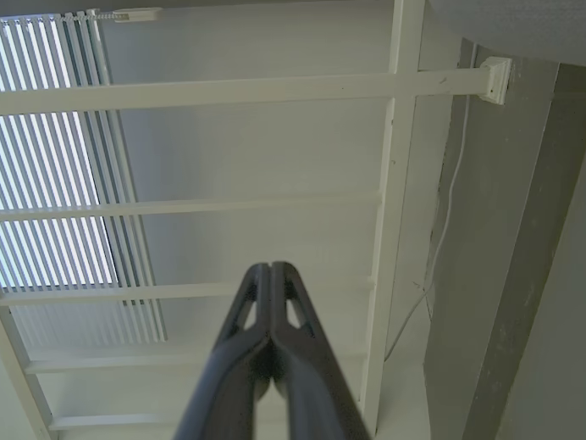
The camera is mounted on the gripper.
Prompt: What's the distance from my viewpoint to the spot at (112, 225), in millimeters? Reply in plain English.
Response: The estimated depth of the spot at (112, 225) from the camera is 1006mm.

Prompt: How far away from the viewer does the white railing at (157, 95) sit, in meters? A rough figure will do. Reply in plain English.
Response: Measured from the camera, the white railing at (157, 95) is 0.68m away.

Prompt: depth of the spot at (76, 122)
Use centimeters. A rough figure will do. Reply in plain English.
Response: The distance from the camera to the spot at (76, 122) is 90cm.

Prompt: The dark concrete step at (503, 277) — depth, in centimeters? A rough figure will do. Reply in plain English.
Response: Relative to the camera, the dark concrete step at (503, 277) sits at a depth of 74cm.

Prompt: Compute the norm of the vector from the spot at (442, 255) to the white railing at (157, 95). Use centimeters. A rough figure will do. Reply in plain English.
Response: The white railing at (157, 95) lies at a distance from the spot at (442, 255) of about 71cm.

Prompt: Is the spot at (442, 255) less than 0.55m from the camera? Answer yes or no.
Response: No

